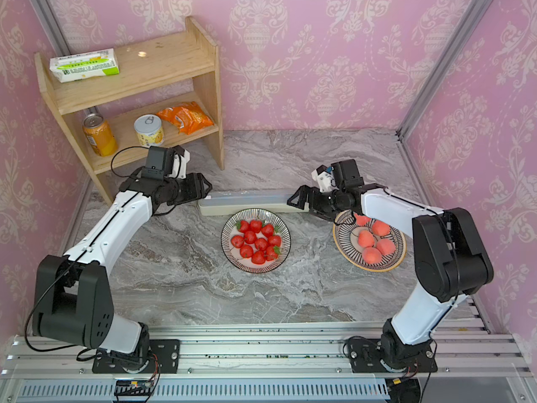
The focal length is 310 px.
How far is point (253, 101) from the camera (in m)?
1.15
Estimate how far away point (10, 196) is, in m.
0.77
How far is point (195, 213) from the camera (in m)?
1.01
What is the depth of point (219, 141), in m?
0.99
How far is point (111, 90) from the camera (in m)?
0.72
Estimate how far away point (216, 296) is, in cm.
84.6
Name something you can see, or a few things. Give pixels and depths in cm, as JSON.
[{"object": "orange drink can", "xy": [99, 133], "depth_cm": 79.8}]
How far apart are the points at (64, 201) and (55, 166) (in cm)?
11.2
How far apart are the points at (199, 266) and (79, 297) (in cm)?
49.7
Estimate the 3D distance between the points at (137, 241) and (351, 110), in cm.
88.4
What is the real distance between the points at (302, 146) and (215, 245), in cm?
50.9
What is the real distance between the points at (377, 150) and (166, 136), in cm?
77.5
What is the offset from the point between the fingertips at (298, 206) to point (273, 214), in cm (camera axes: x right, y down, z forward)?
-7.6, 2.3, 0.7
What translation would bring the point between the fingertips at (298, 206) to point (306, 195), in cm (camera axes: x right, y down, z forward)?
0.5, -4.5, -8.6
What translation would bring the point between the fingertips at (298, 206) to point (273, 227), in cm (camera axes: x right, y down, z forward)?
-7.6, 6.0, -0.7
